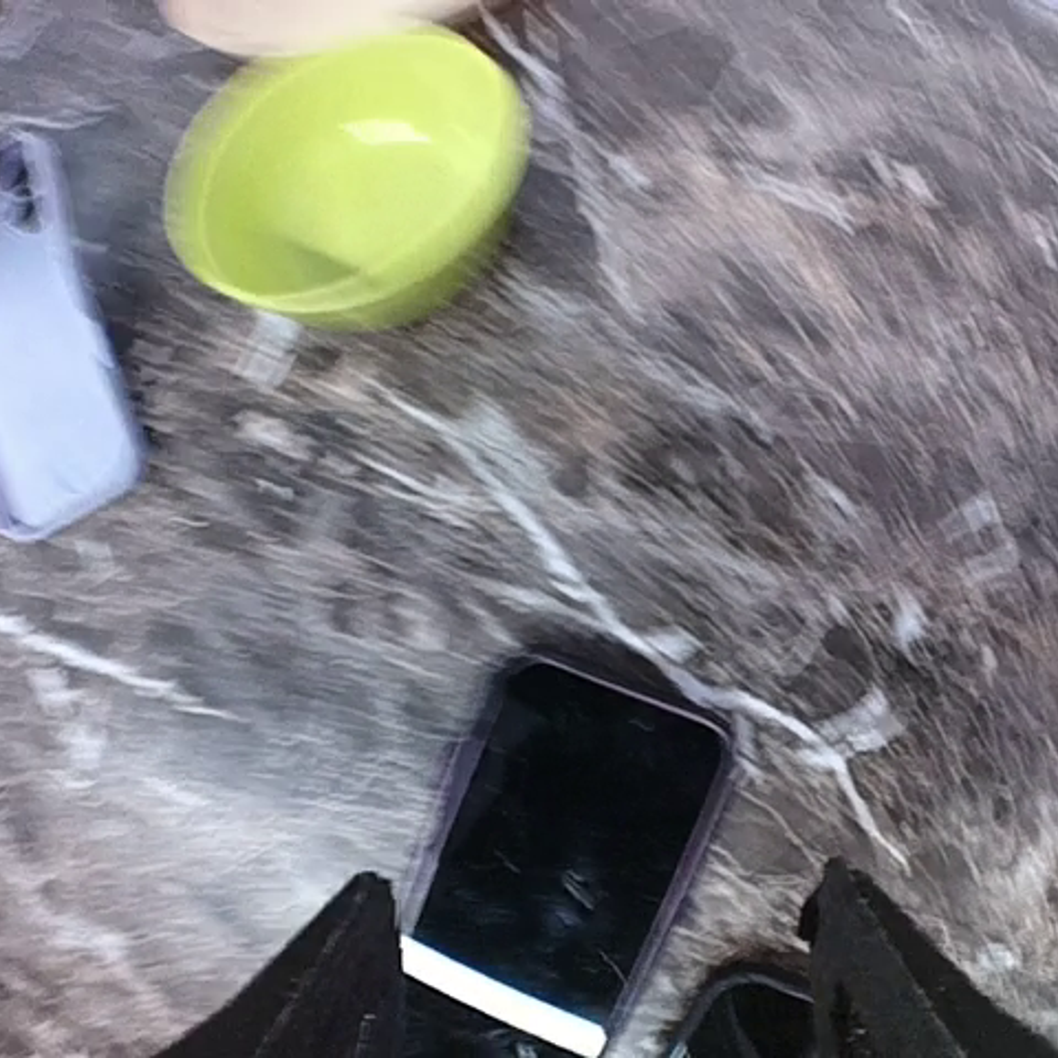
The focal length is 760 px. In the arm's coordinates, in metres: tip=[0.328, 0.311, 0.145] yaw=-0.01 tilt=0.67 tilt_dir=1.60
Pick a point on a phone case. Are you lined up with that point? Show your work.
Phone case: pixel (466, 754)
Spot straight below the gripper: (624, 804)
Error right in the picture ~ -0.047 m
Error up in the picture ~ 0.014 m
Picture right, in the arm's axes = (cos(yaw), sin(yaw)) = (cos(-0.01), sin(-0.01)) = (1.000, -0.010)
Picture up, in the arm's axes = (-sin(yaw), cos(yaw)) = (0.010, 1.000)
Move = error right * picture right + error up * picture up = -0.047 * (1.000, -0.010) + 0.014 * (0.010, 1.000) = (-0.047, 0.014) m
Target = tip + move = (0.328, 0.311) + (-0.047, 0.014) = (0.281, 0.325) m
Distance to move = sqrt((-0.047)**2 + 0.014**2) = 0.049 m
Lined up (within 0.02 m)? 0.049 >= 0.02, so no
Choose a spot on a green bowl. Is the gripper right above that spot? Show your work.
Green bowl: pixel (344, 181)
Spot straight below the gripper: (624, 804)
Error right in the picture ~ -0.100 m
Error up in the picture ~ 0.212 m
Picture right, in the arm's axes = (cos(yaw), sin(yaw)) = (cos(-0.01), sin(-0.01)) = (1.000, -0.010)
Picture up, in the arm's axes = (-sin(yaw), cos(yaw)) = (0.010, 1.000)
Move = error right * picture right + error up * picture up = -0.100 * (1.000, -0.010) + 0.212 * (0.010, 1.000) = (-0.098, 0.213) m
Target = tip + move = (0.328, 0.311) + (-0.098, 0.213) = (0.230, 0.524) m
Distance to move = sqrt((-0.098)**2 + 0.213**2) = 0.234 m
Lined up (within 0.02 m)? 0.234 >= 0.02, so no
